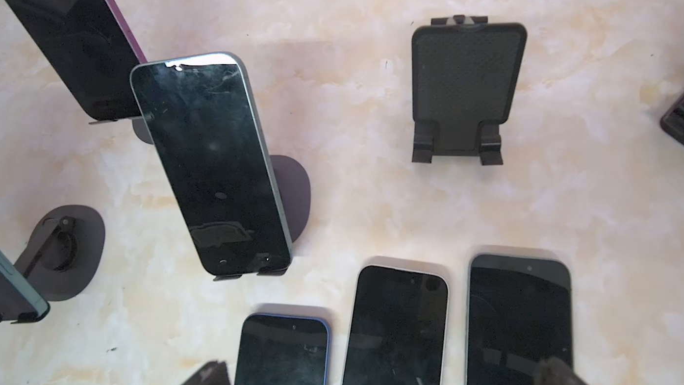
Scanning sideways across the image, starting from which edge, left or right, would the propped phone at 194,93 turn up later? Answer in JSON.

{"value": "right"}

Suppose two grippers wait at opposite side edges of the image. Which one, left or right, has the shorter reach to the round-based stand at 57,263? Answer in JSON.

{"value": "left"}

